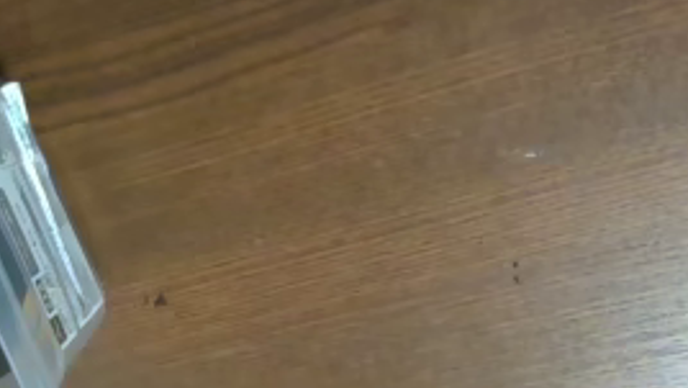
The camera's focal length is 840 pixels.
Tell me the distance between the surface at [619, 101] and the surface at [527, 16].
Looks like 0.046 meters.
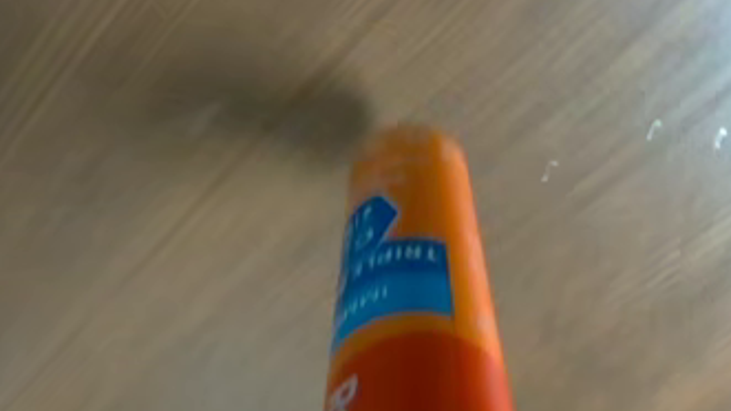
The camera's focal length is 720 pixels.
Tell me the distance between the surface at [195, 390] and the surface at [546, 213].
Looks like 0.126 meters.
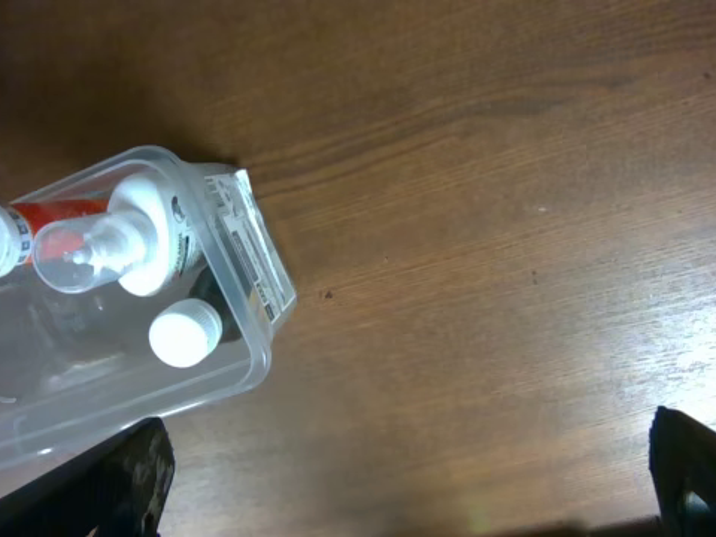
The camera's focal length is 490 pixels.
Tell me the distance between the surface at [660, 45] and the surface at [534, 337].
Looks like 0.195 meters.
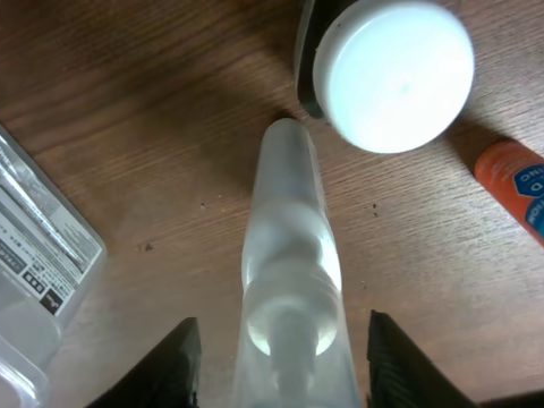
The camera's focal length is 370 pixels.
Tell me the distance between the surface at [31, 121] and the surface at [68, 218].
Looks like 0.055 meters.
